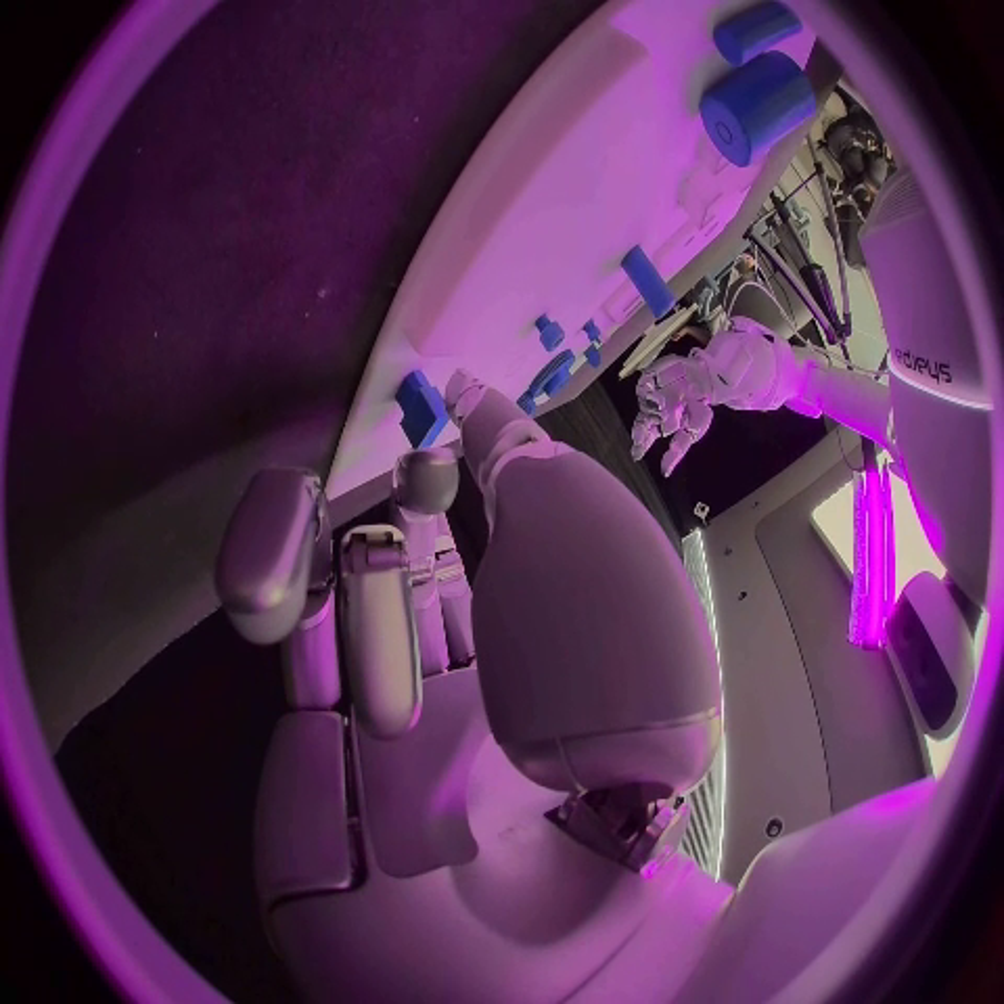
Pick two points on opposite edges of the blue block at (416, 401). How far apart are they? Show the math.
True size ≈ 2.7 cm
Edge pixels: (405, 379), (434, 437)
Size in the image = √((434 − 405)² + (437 − 379)²) = 65 px
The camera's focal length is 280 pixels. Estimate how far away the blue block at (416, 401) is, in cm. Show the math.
Depth = focal length × true size ÷ size in the image = 280 × 2.7 ÷ 65 = 11.6 cm
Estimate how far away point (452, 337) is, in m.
0.102
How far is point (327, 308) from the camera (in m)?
0.072
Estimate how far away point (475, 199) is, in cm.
6.4
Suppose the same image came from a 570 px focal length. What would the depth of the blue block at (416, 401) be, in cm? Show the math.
Depth = focal length × true size ÷ size in the image = 570 × 2.7 ÷ 65 = 23.7 cm
